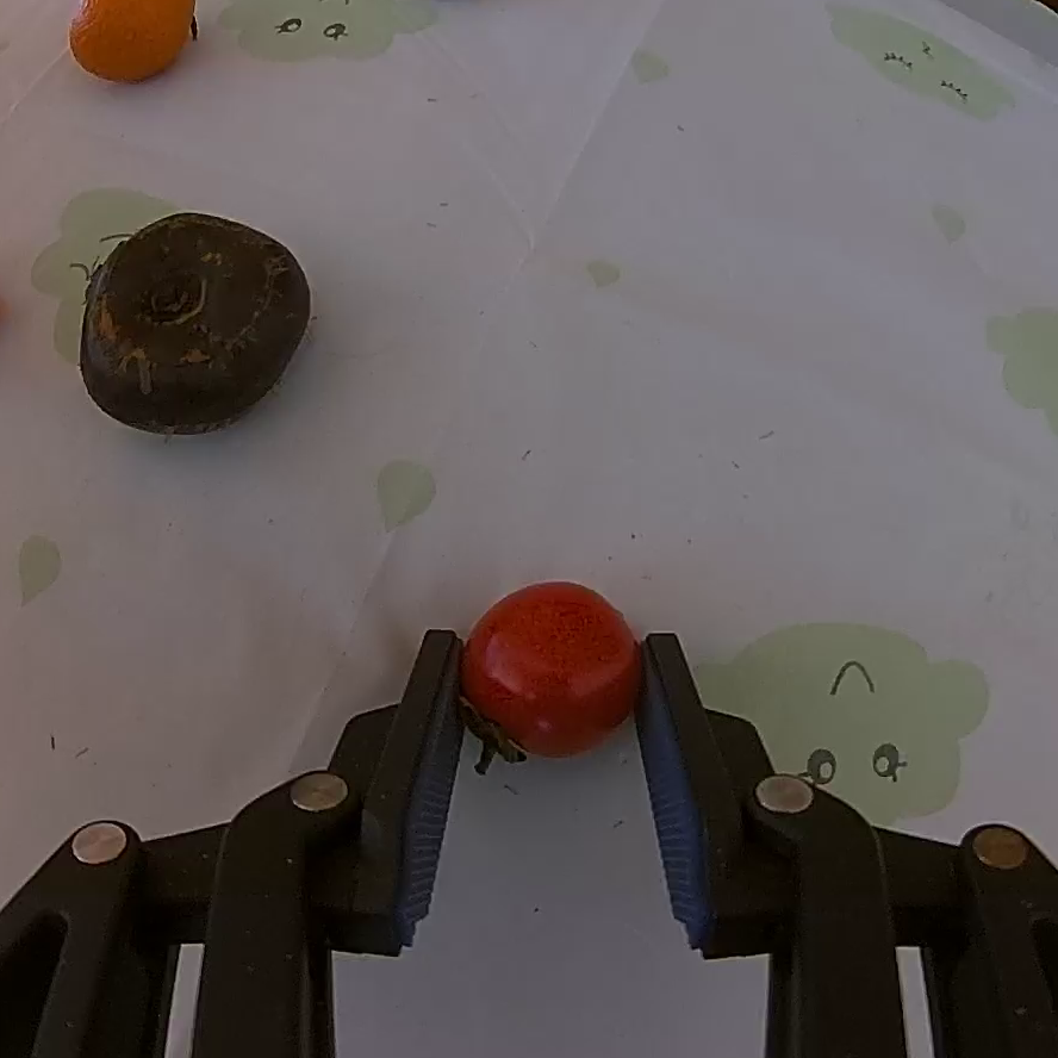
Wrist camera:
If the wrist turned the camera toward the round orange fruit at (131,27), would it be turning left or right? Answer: left
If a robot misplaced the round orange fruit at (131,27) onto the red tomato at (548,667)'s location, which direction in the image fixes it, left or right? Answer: left
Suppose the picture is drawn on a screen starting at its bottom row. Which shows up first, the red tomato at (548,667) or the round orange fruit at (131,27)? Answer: the red tomato
